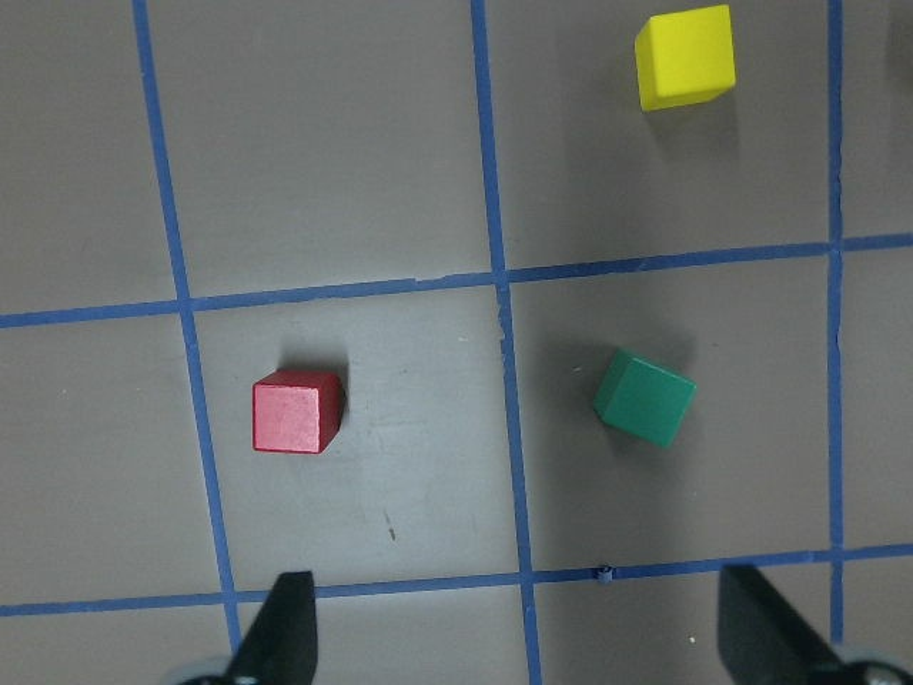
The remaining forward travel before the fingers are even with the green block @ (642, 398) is 29 cm.
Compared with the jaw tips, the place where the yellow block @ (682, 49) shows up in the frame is higher.
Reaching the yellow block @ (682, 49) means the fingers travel 12 cm right, 21 cm up and 28 cm forward.
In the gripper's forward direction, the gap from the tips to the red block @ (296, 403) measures 29 cm.
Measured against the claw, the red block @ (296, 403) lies left.
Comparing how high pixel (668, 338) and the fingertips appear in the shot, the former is higher.
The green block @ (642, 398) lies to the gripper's right.
